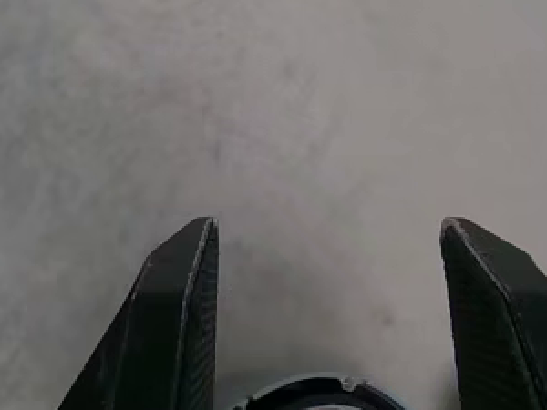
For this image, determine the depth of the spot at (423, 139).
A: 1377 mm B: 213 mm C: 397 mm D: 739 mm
B
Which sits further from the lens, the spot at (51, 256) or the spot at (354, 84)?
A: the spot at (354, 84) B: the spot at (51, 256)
A
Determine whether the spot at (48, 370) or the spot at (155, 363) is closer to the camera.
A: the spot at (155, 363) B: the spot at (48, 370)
A
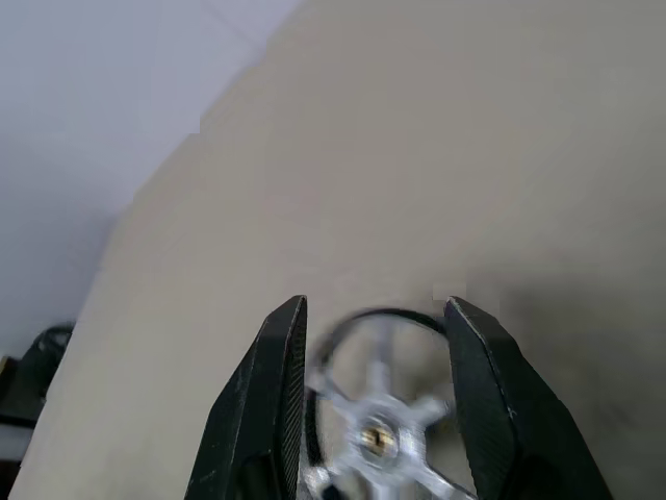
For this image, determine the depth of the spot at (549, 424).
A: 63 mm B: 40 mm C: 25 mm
A
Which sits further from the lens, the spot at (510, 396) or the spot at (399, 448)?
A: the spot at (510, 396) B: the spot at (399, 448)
B
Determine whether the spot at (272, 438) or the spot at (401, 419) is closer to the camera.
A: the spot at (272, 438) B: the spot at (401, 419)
A
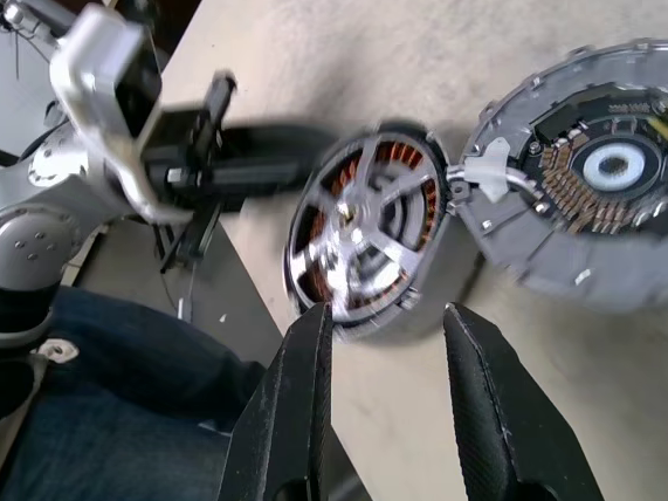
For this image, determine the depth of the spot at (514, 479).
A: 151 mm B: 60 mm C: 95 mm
B
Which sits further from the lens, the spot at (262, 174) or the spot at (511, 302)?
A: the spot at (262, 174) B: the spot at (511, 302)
A
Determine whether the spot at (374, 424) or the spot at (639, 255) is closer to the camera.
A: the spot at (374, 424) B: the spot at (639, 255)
B
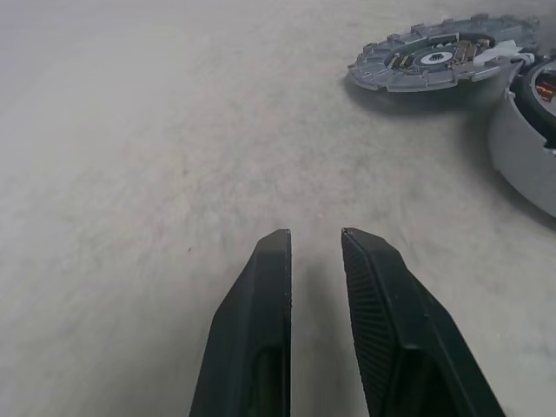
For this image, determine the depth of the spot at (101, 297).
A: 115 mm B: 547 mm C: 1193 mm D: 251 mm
A
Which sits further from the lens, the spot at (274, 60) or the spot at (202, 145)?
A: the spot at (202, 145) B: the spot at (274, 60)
B
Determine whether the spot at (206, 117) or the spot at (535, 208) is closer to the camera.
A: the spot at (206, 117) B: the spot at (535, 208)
B
